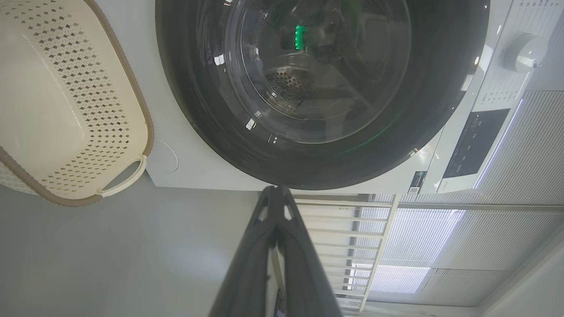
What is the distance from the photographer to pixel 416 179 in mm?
435

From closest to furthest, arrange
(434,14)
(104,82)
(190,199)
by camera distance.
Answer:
(434,14), (104,82), (190,199)

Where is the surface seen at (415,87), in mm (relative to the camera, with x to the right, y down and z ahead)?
(197, -102, 316)

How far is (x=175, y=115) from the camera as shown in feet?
1.387

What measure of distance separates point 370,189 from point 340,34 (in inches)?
12.32

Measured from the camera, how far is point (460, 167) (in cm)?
41.5

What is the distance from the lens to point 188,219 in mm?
736

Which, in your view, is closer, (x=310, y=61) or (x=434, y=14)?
(x=434, y=14)

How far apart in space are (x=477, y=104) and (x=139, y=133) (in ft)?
1.961

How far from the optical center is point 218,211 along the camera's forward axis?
3.102 ft

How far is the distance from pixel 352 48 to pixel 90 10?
15.44 inches

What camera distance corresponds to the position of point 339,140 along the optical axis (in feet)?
1.266

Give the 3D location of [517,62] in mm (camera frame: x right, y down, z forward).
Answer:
(336, -135, 290)

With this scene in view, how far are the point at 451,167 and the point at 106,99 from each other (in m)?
0.666

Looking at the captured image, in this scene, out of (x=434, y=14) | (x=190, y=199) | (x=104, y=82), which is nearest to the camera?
(x=434, y=14)

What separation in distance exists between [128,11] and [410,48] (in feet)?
1.422

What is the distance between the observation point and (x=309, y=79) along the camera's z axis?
38.5cm

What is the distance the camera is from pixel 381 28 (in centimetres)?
31.2

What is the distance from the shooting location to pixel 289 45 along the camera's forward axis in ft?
1.165

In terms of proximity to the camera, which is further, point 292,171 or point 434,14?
point 292,171

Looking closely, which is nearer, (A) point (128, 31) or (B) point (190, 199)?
(A) point (128, 31)

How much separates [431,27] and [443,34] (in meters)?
0.017

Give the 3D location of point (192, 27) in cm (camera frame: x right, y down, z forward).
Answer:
(-12.9, -18.2, 29.8)
